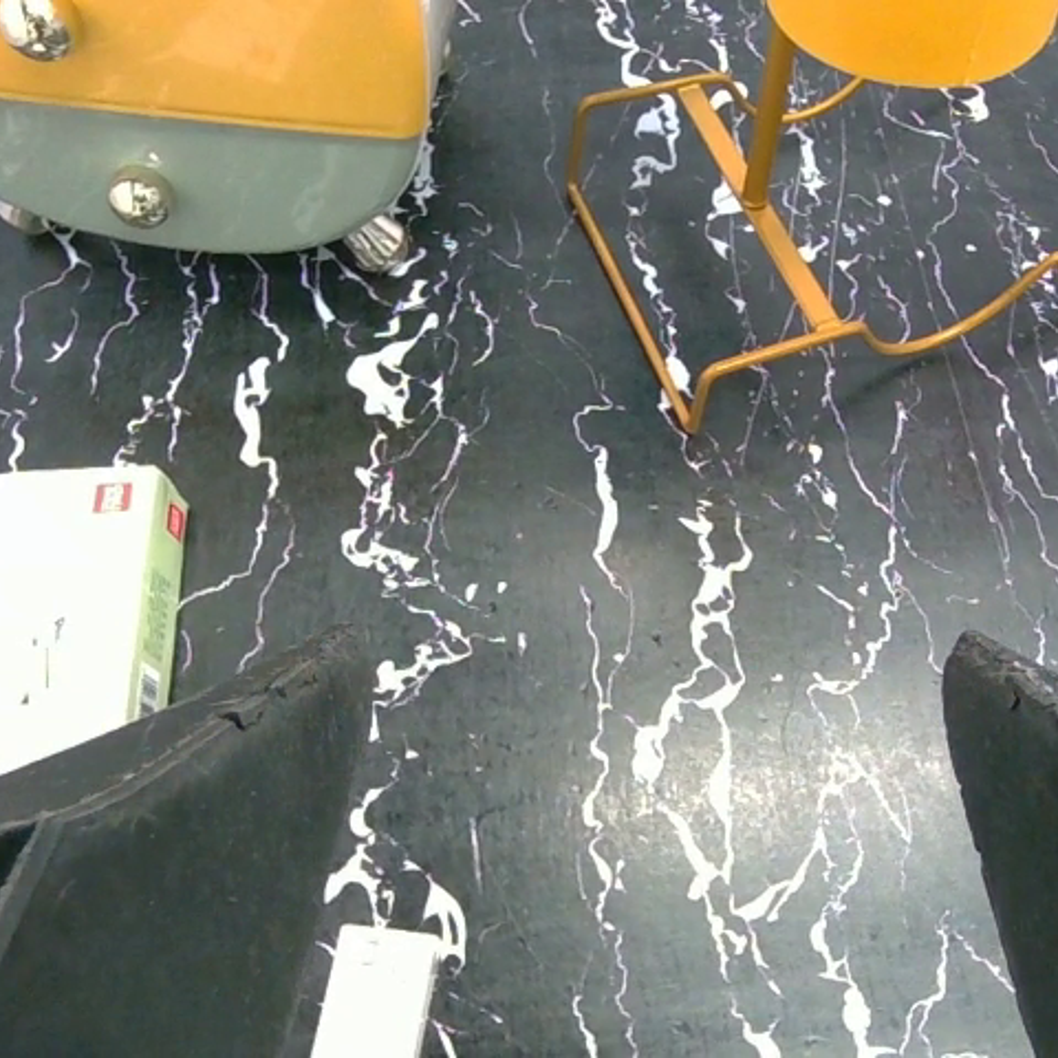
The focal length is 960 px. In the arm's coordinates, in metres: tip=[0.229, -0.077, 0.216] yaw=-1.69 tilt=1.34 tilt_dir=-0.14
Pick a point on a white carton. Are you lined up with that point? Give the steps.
White carton: at (73, 545)
Spot straight below the gripper: (612, 847)
Gap right in the image ~ -0.189 m
Gap up in the image ~ 0.091 m
Image right, in the arm's axes = (cos(yaw), sin(yaw)) = (cos(-1.69), sin(-1.69)) = (-0.119, -0.993)
Image up, in the arm's axes = (-sin(yaw), cos(yaw)) = (0.993, -0.119)
Move = gap right * image right + gap up * image up = -0.189 * (-0.119, -0.993) + 0.091 * (0.993, -0.119) = (0.113, 0.177) m
Goal = tip + move = (0.229, -0.077) + (0.113, 0.177) = (0.342, 0.100) m
Distance to move = sqrt(0.113**2 + 0.177**2) = 0.210 m
Lined up (within 0.02 m)? 0.210 >= 0.02, so no
